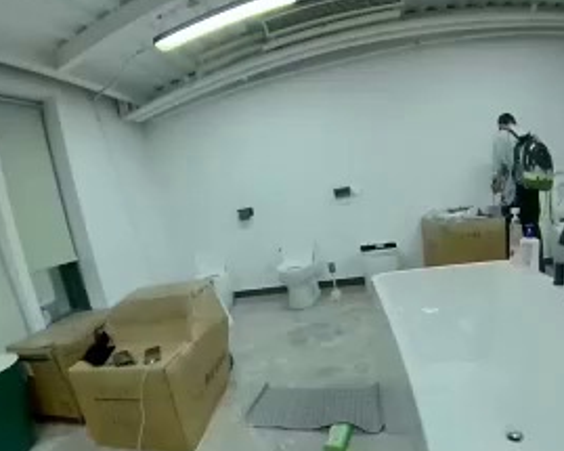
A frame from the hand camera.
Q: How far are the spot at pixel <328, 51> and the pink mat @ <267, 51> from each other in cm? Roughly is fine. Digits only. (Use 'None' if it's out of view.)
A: None
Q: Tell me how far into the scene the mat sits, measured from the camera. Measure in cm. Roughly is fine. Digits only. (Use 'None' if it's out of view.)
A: 141
